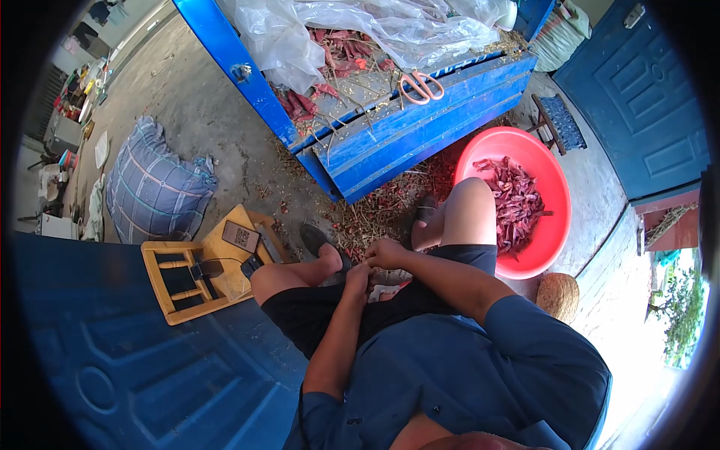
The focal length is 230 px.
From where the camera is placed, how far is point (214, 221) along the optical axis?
106.9cm

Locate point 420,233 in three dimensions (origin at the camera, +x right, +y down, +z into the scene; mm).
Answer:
(202, 39, 832)

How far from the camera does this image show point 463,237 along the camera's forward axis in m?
0.51

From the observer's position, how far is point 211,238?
0.74 m

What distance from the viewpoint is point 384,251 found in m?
0.55

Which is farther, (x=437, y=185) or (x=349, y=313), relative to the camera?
(x=437, y=185)

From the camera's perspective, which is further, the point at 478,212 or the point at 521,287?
the point at 521,287

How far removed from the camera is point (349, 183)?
62.3 centimetres

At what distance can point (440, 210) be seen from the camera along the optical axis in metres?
0.65

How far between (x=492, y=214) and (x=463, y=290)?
9.07 inches

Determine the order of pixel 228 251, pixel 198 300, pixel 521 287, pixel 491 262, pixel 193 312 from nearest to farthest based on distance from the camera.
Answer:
pixel 491 262 < pixel 193 312 < pixel 198 300 < pixel 228 251 < pixel 521 287

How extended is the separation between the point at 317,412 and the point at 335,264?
0.62m

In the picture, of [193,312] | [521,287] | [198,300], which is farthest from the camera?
[521,287]

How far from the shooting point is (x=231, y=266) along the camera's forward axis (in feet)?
2.37

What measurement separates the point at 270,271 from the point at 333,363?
28.7 centimetres

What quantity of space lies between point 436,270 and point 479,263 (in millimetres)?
114

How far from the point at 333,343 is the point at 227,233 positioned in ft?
1.82

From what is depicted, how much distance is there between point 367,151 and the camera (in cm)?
54.6

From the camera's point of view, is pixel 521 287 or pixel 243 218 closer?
pixel 243 218

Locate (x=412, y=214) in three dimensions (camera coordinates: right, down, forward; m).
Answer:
(0.210, -0.036, 1.013)

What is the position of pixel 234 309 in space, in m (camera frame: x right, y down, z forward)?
(-0.518, 0.343, 0.759)

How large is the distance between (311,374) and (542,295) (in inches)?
45.31

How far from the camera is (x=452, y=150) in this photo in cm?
103.3
